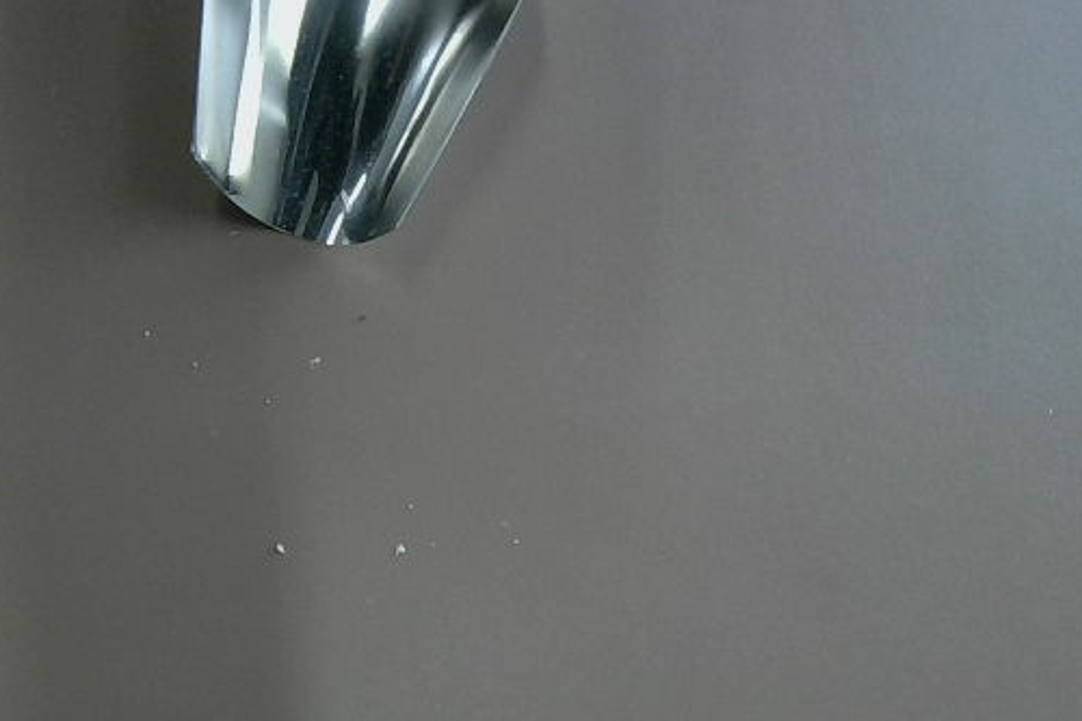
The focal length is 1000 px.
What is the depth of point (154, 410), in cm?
32.8
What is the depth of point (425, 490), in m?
0.329
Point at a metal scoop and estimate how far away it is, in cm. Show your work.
Location: (360, 9)
Edge pixels: (202, 9), (505, 30)
Span in pixels = sqrt((505 - 202)^2 + (30 - 9)^2) = 304 px
Real span: about 9.2 cm
Distance = focal length * real span / span in pixels = 1000 * 9.2 / 304 = 30.3 cm
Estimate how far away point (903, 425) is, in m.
0.332
